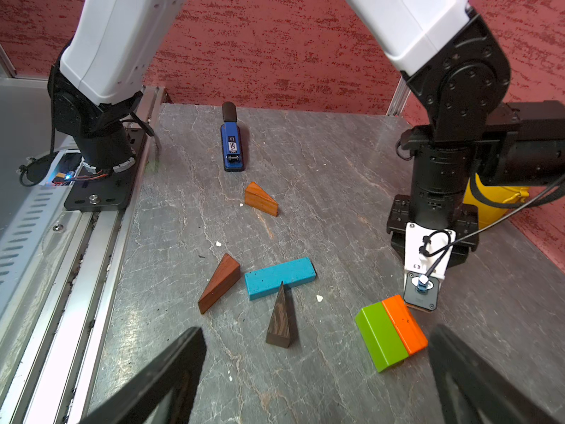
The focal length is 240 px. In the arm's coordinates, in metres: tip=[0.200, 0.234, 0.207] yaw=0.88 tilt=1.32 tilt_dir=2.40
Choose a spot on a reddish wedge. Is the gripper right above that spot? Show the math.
Reddish wedge: pixel (219, 284)
Where the gripper would land: below the picture
Gap right in the picture ≈ -0.077 m
Gap up in the picture ≈ 0.112 m
Picture right, in the arm's axes = (cos(yaw), sin(yaw)) = (cos(0.88), sin(0.88)) = (0.637, 0.771)
Picture up, in the arm's axes = (-sin(yaw), cos(yaw)) = (-0.771, 0.637)
Move = gap right · picture right + gap up · picture up = -0.077 · (0.637, 0.771) + 0.112 · (-0.771, 0.637) = (-0.135, 0.012) m
Goal = tip + move = (0.200, 0.234) + (-0.135, 0.012) = (0.065, 0.246) m
Distance to move = √((-0.135)² + 0.012²) = 0.136 m
Lined up (within 0.02 m)? 0.136 ≥ 0.02, so no
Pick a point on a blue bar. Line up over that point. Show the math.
Blue bar: pixel (279, 277)
Where the gripper would land: below the picture
Gap right in the picture ≈ -0.010 m
Gap up in the picture ≈ 0.139 m
Picture right, in the arm's axes = (cos(yaw), sin(yaw)) = (cos(0.88), sin(0.88)) = (0.637, 0.771)
Picture up, in the arm's axes = (-sin(yaw), cos(yaw)) = (-0.771, 0.637)
Move = gap right · picture right + gap up · picture up = -0.010 · (0.637, 0.771) + 0.139 · (-0.771, 0.637) = (-0.114, 0.081) m
Goal = tip + move = (0.200, 0.234) + (-0.114, 0.081) = (0.086, 0.315) m
Distance to move = √((-0.114)² + 0.081²) = 0.140 m
Lined up to begin with (within 0.02 m)? 0.140 ≥ 0.02, so no
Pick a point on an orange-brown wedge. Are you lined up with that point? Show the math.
Orange-brown wedge: pixel (260, 200)
Where the gripper would land: below the picture
Gap right in the picture ≈ -0.056 m
Gap up in the picture ≈ 0.257 m
Picture right, in the arm's axes = (cos(yaw), sin(yaw)) = (cos(0.88), sin(0.88)) = (0.637, 0.771)
Picture up, in the arm's axes = (-sin(yaw), cos(yaw)) = (-0.771, 0.637)
Move = gap right · picture right + gap up · picture up = -0.056 · (0.637, 0.771) + 0.257 · (-0.771, 0.637) = (-0.234, 0.121) m
Goal = tip + move = (0.200, 0.234) + (-0.234, 0.121) = (-0.034, 0.355) m
Distance to move = √((-0.234)² + 0.121²) = 0.263 m
Lined up (within 0.02 m)? 0.263 ≥ 0.02, so no
